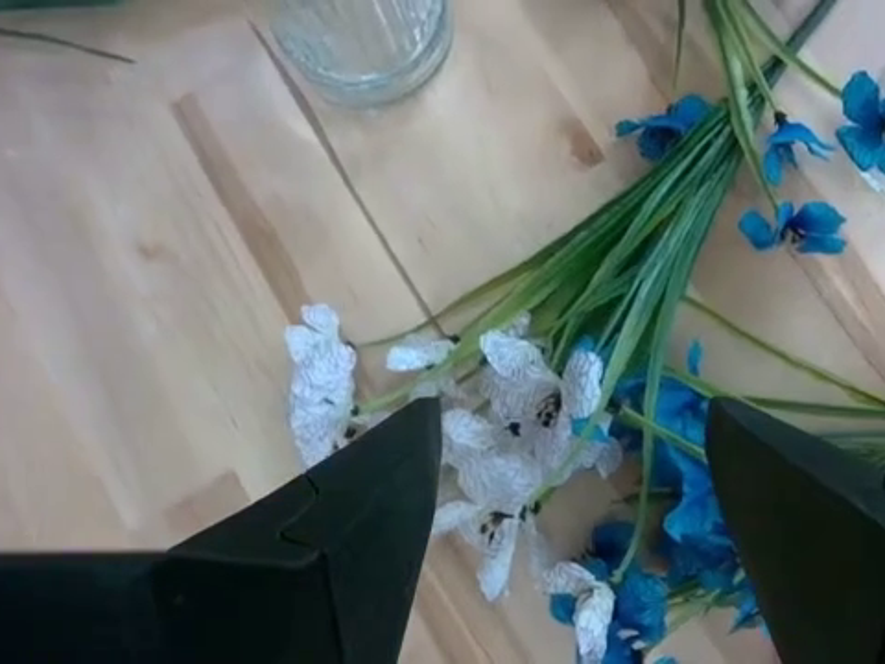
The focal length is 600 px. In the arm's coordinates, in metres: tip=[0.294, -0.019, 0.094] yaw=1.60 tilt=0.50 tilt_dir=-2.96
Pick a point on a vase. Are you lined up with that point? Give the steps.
Vase: pixel (364, 47)
Spot straight below the gripper: (584, 423)
Gap right in the picture ≈ -0.075 m
Gap up in the picture ≈ 0.128 m
Picture right, in the arm's axes = (cos(yaw), sin(yaw)) = (cos(1.60), sin(1.60)) = (-0.029, 1.000)
Picture up, in the arm's axes = (-sin(yaw), cos(yaw)) = (-1.000, -0.029)
Move = gap right * picture right + gap up * picture up = -0.075 * (-0.029, 1.000) + 0.128 * (-1.000, -0.029) = (-0.126, -0.079) m
New position = tip + move = (0.294, -0.019) + (-0.126, -0.079) = (0.168, -0.098) m
Length of the move = sqrt((-0.126)^2 + (-0.079)^2) = 0.149 m
Lined up (within 0.02 m)? 0.149 >= 0.02, so no
